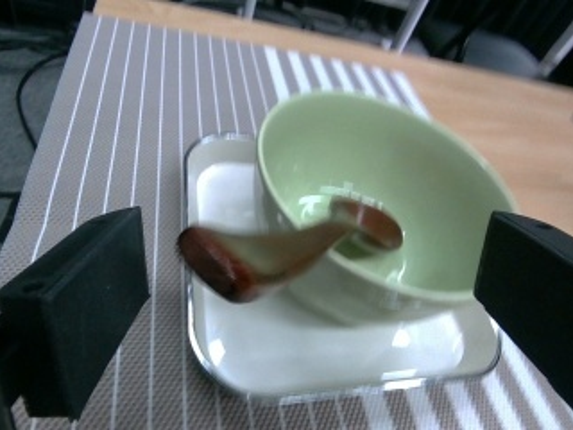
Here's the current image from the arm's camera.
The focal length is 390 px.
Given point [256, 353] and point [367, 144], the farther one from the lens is point [367, 144].
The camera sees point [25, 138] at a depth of 0.98 meters.
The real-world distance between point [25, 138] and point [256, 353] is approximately 1.08 meters.
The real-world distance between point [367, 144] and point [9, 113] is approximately 1.15 meters.
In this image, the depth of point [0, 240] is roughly 0.80 meters.
